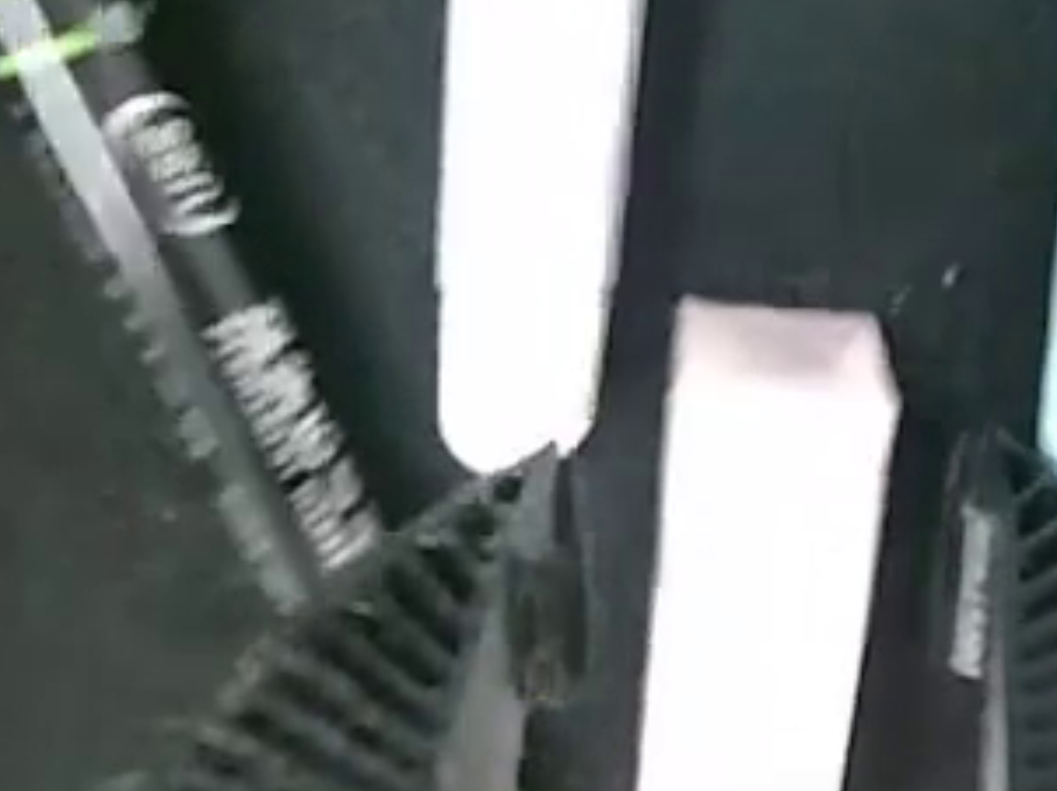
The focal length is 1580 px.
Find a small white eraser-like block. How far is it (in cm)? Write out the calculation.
Location: (782, 393)
Edges: (647, 652), (860, 670)
Size in the image = √((860 − 647)² + (670 − 652)²) = 214 px
Real size ≈ 1.7 cm
Depth = focal length × real size / size in the image = 1580 × 1.7 / 214 = 12.6 cm
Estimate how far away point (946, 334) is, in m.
0.132
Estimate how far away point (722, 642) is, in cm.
12.2
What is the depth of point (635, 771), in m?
0.153
